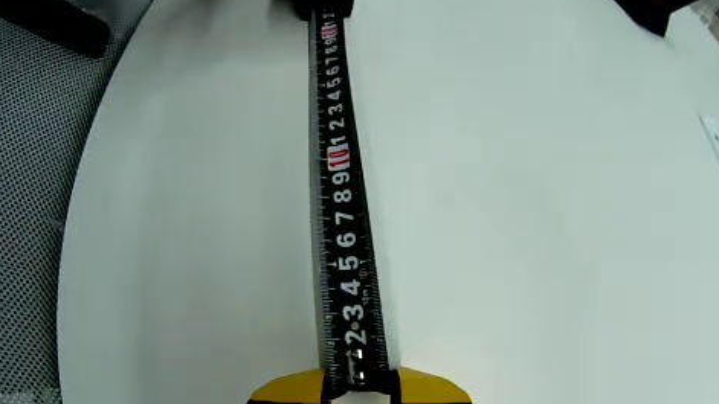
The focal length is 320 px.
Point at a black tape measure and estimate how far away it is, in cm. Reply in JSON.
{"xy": [354, 351], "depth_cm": 11.0}
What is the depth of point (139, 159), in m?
0.17
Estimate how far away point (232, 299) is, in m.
0.14
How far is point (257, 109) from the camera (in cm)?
17.7
